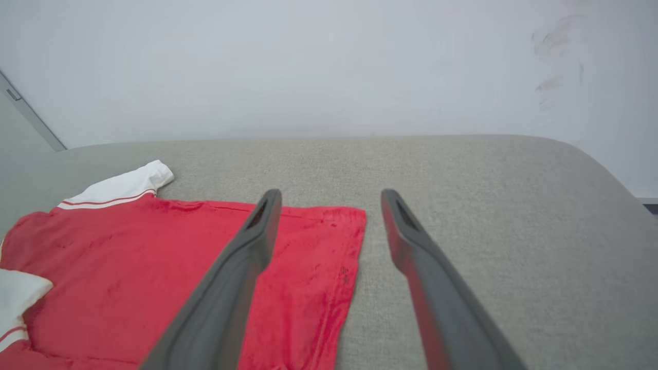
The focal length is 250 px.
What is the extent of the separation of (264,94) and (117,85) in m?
0.419

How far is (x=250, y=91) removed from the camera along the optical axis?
61.1 cm

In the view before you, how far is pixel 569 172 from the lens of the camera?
32.3 centimetres

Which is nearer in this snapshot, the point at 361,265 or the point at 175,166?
the point at 361,265

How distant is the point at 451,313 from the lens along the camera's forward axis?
6.0cm

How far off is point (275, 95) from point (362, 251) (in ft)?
1.573

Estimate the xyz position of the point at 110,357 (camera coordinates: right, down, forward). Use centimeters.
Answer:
(-18.3, 14.8, 20.0)

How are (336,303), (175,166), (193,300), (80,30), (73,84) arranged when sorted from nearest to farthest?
(193,300) → (336,303) → (175,166) → (80,30) → (73,84)

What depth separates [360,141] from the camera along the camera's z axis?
1.419ft

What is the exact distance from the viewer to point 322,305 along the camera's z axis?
0.689 ft

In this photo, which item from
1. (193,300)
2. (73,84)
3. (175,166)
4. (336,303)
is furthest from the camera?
(73,84)

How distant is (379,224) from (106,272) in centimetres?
29.8

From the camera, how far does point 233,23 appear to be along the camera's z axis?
52.0 cm

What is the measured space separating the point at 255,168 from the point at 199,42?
1.251ft

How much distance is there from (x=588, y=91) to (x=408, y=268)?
68.8cm

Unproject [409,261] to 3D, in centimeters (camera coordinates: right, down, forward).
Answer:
(2.5, 2.5, 7.8)

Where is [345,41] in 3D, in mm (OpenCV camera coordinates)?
(35, -286, 510)

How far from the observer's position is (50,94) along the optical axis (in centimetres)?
72.0

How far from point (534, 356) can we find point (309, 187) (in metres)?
0.264

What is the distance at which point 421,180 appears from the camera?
32.5 cm

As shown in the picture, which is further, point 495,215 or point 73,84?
point 73,84

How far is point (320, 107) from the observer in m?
0.608

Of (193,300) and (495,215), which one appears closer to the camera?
(193,300)
